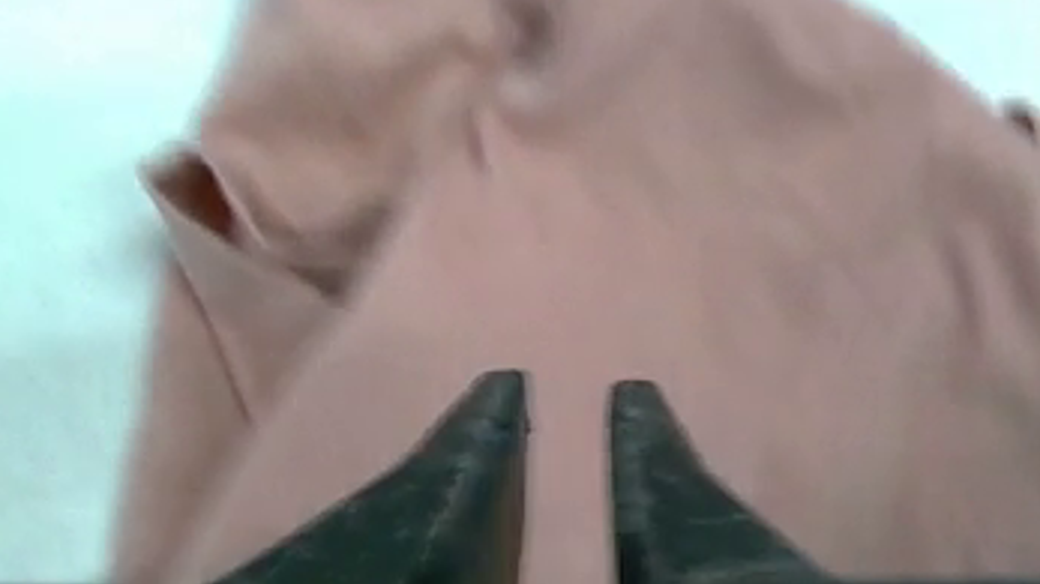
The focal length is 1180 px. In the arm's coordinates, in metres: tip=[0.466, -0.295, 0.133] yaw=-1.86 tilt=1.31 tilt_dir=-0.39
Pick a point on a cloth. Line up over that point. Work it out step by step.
Cloth: pixel (609, 154)
Where the gripper would land: (405, 550)
Offset right in the picture ≈ 0.031 m
Offset up in the picture ≈ 0.080 m
Picture right, in the arm's axes = (cos(yaw), sin(yaw)) = (cos(-1.86), sin(-1.86)) = (-0.285, -0.958)
Picture up, in the arm's axes = (-sin(yaw), cos(yaw)) = (0.958, -0.285)
Move = offset right * picture right + offset up * picture up = 0.031 * (-0.285, -0.958) + 0.080 * (0.958, -0.285) = (0.068, -0.052) m
Target = tip + move = (0.466, -0.295) + (0.068, -0.052) = (0.534, -0.347) m
Length of the move = sqrt(0.068^2 + (-0.052)^2) = 0.086 m
Lined up to begin with (within 0.02 m)? 0.086 >= 0.02, so no
